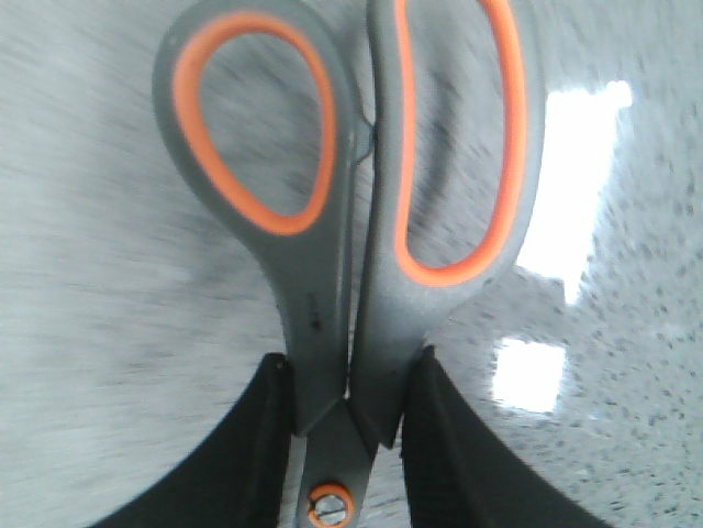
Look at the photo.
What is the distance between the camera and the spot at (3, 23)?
Looks like 7.1 inches.
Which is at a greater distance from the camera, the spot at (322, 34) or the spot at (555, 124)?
Farther: the spot at (555, 124)
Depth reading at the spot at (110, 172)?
Somewhere near 7.3 inches.
